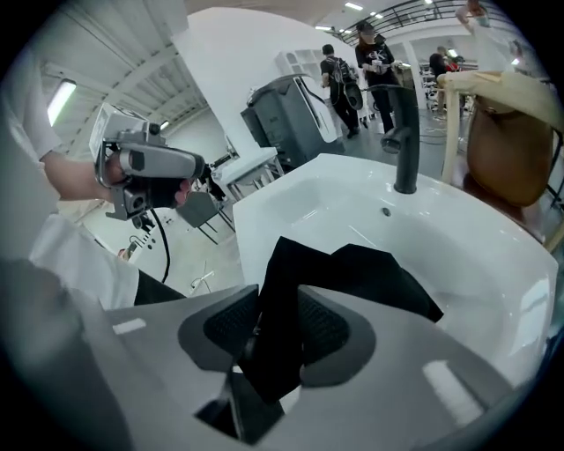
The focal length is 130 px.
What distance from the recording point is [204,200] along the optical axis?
5.055 feet

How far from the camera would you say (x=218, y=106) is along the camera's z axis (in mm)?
1242

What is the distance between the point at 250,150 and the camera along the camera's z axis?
1627mm

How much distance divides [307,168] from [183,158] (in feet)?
1.40

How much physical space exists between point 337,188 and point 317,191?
9.0 cm

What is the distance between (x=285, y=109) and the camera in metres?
1.09

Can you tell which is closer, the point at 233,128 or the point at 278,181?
the point at 278,181

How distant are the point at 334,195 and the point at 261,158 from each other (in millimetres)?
836

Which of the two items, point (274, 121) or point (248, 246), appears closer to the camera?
point (248, 246)

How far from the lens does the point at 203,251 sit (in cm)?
189.3

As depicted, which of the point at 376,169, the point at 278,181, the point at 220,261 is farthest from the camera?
the point at 220,261

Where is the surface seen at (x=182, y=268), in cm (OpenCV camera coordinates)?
(-152.5, 74.8, 179.1)

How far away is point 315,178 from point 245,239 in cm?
27.8

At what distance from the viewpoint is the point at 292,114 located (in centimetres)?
113.1

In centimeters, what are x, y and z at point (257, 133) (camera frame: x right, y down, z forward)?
(-28.3, -118.1, 159.6)

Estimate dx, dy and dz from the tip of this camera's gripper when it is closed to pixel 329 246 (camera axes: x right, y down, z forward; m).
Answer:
(0.140, 0.013, 0.232)

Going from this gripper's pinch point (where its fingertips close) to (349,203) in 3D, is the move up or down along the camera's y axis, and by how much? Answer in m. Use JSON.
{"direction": "up", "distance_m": 0.100}

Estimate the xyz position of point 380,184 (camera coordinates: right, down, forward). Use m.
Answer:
(0.223, -0.081, 0.247)

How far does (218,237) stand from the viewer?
6.561 ft

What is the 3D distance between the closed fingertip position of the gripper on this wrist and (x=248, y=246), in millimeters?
191

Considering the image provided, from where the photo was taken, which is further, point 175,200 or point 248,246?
point 248,246

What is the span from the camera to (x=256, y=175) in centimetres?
114.6

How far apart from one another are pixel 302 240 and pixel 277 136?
1422 millimetres

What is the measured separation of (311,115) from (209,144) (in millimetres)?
3694

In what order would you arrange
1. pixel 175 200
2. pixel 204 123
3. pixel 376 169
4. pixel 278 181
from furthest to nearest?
pixel 204 123 → pixel 278 181 → pixel 376 169 → pixel 175 200

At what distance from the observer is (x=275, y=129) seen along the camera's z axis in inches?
51.39

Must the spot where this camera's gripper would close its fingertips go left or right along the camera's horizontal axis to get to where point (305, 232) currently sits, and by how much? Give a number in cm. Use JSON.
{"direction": "right", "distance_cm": 8.8}
